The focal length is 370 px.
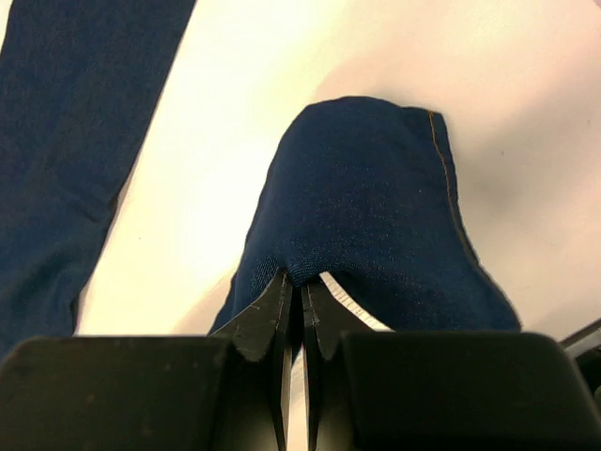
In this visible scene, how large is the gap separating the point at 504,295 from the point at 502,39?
0.184 metres

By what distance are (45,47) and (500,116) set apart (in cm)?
39.0

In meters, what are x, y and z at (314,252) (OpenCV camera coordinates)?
(0.006, 0.010, 0.138)

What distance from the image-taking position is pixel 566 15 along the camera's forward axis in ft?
0.809

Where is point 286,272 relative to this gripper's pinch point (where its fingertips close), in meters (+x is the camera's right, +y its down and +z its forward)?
(-0.004, -0.004, -0.020)

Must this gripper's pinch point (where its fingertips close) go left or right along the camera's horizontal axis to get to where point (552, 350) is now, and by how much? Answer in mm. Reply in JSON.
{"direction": "right", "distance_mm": 22}

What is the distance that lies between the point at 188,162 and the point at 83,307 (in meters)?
0.194

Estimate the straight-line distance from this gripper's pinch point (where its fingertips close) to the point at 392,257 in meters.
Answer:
0.041

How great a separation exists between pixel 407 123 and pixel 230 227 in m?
0.168

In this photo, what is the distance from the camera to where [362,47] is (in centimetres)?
27.8

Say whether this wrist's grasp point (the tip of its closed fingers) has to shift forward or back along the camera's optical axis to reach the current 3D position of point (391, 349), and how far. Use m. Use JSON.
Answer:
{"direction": "back", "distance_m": 0.113}

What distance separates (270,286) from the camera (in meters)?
0.117

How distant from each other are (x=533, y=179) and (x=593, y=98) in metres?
0.065

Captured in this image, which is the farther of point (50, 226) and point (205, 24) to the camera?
point (50, 226)

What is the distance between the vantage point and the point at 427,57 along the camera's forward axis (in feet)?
0.881

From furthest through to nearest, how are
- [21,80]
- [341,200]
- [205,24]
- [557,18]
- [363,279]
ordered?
1. [21,80]
2. [205,24]
3. [557,18]
4. [341,200]
5. [363,279]

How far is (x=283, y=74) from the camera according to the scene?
0.964ft

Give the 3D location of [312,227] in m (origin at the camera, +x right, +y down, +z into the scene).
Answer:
(0.006, 0.002, 0.149)

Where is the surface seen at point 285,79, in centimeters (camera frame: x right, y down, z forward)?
(-0.9, -11.5, 29.4)

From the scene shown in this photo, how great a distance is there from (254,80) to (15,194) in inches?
10.60

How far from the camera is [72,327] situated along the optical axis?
37.7 centimetres

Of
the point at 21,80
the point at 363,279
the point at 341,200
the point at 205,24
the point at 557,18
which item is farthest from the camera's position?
the point at 21,80

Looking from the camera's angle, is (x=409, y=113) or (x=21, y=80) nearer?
(x=409, y=113)

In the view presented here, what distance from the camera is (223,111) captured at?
310mm

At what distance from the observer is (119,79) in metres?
0.323

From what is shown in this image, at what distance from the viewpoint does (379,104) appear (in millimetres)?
269

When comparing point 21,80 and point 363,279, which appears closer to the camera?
point 363,279
